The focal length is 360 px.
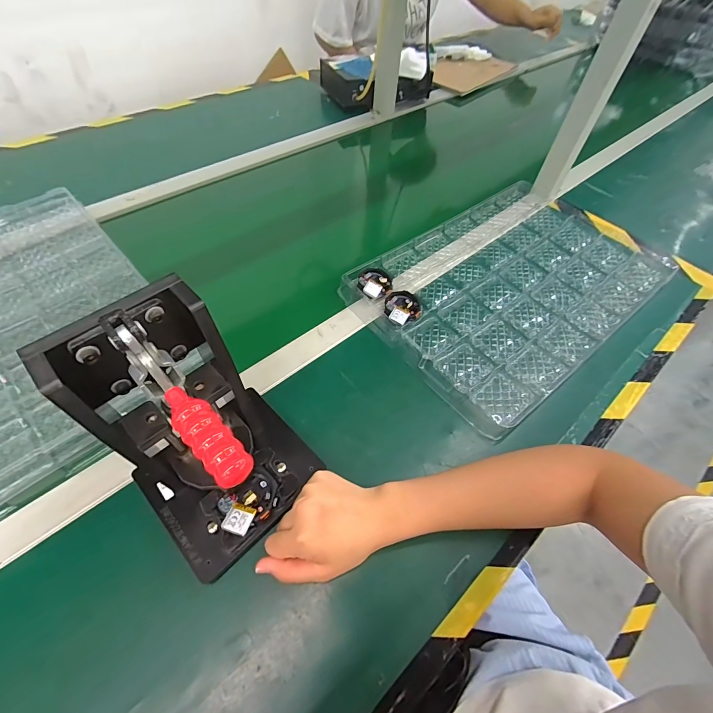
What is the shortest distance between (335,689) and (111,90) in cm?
201.8

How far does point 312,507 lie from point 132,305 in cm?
20.1

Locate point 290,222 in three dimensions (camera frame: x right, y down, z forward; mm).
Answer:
(-209, -424, 1133)

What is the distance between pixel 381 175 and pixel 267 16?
137.9 centimetres

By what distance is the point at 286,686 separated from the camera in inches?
10.83

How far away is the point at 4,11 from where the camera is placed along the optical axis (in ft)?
3.827

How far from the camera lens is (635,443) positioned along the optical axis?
50.48 inches

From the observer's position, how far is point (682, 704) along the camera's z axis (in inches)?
7.61

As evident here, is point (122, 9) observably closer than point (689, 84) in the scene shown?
No

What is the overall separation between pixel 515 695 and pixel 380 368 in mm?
355

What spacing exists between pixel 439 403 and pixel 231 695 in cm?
31.7

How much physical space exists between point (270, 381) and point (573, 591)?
1106 millimetres

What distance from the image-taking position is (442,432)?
0.406m

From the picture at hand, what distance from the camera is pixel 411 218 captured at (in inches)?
43.32

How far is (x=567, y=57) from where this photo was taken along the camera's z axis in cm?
120.0

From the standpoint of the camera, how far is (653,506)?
0.987 ft

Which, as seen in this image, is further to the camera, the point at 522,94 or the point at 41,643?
the point at 522,94

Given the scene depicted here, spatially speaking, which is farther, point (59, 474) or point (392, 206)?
point (392, 206)

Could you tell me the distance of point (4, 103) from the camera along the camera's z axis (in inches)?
50.26

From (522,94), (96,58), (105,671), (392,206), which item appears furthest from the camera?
(96,58)

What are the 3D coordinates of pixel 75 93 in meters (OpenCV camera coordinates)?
(-1.090, -1.021, 1.385)

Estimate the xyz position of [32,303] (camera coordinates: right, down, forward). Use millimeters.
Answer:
(-419, -68, 462)

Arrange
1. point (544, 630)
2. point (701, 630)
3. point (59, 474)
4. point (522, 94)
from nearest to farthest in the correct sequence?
point (701, 630) → point (59, 474) → point (544, 630) → point (522, 94)
